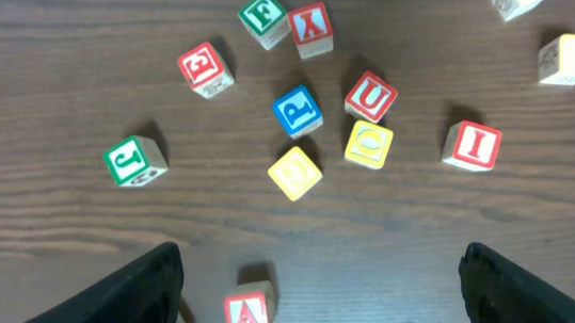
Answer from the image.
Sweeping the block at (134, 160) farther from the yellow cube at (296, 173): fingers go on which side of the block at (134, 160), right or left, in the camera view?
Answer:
right
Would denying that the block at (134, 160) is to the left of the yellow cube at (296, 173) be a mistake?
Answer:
yes
